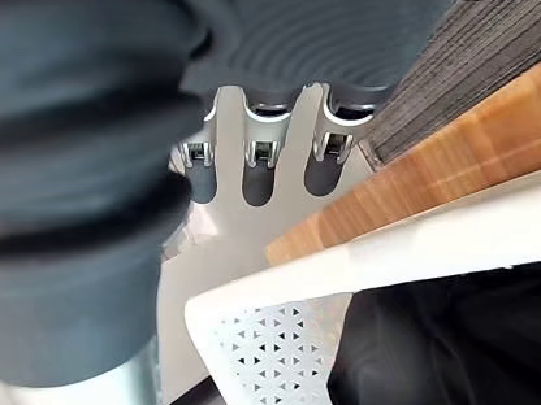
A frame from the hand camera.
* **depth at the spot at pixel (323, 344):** 26 cm
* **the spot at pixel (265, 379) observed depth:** 24 cm
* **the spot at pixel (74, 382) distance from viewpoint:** 6 cm
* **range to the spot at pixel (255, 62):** 7 cm
